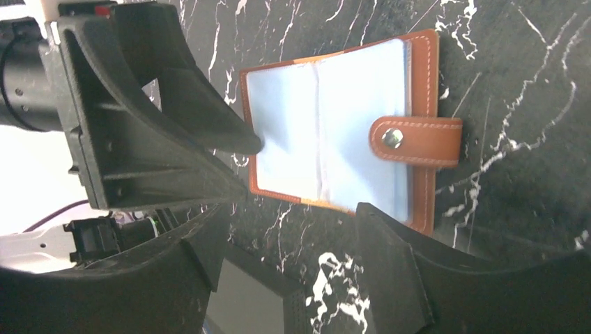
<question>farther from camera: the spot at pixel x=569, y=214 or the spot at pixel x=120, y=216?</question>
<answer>The spot at pixel x=120, y=216</answer>
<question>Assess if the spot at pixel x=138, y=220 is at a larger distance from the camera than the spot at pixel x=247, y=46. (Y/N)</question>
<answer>Y</answer>
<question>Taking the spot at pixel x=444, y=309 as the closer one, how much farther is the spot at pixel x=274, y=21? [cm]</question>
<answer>17 cm</answer>
